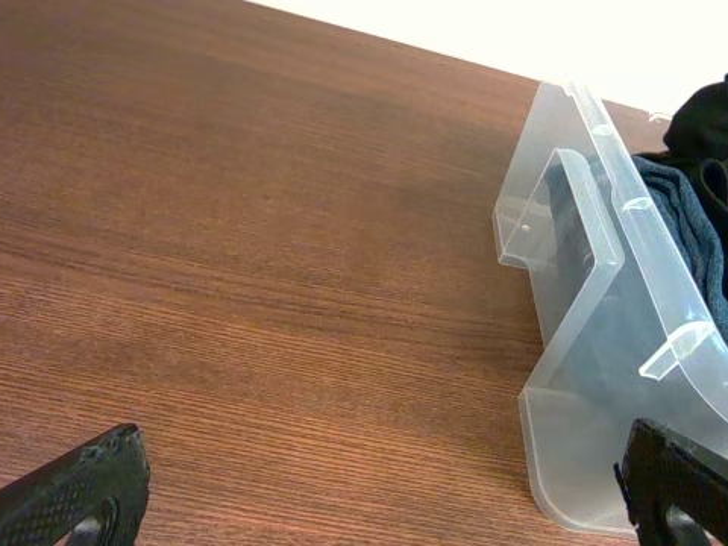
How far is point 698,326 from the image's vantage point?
13.7 centimetres

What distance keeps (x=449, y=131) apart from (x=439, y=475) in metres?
0.316

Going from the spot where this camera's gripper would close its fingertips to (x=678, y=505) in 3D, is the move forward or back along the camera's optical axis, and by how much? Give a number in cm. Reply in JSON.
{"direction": "back", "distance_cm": 1.9}

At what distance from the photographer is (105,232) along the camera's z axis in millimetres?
289

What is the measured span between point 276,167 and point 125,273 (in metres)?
0.134

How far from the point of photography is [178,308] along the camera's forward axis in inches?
10.43

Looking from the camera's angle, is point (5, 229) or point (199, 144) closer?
point (5, 229)

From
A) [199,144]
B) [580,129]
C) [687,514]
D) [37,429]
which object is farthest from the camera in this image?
[199,144]

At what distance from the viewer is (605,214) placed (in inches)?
8.00

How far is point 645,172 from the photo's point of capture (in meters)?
0.248

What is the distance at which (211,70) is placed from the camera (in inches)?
17.09

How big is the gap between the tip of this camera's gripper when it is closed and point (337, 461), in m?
0.142

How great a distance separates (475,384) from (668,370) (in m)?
0.126

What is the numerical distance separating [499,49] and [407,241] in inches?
13.85

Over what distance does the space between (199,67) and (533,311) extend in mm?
346

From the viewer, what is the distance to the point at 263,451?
22.3 cm

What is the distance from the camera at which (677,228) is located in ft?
0.744

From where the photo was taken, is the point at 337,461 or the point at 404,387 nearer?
the point at 337,461

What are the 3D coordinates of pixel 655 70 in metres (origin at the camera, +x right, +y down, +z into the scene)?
(0.341, -0.236, 0.553)

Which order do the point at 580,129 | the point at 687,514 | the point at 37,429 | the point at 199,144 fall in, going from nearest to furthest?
the point at 687,514 → the point at 37,429 → the point at 580,129 → the point at 199,144

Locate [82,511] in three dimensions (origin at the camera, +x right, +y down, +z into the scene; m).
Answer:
(-0.044, 0.038, 0.079)

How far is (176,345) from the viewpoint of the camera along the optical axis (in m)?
0.250

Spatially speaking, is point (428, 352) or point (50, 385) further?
point (428, 352)

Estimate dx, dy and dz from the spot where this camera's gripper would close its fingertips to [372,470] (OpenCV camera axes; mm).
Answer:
(0, 57, 130)

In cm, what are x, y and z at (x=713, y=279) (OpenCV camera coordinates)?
(15.3, 0.3, 20.6)

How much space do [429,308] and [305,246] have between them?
3.43 inches

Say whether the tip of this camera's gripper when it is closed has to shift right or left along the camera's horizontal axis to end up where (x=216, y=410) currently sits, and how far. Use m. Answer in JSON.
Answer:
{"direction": "left", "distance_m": 0.072}
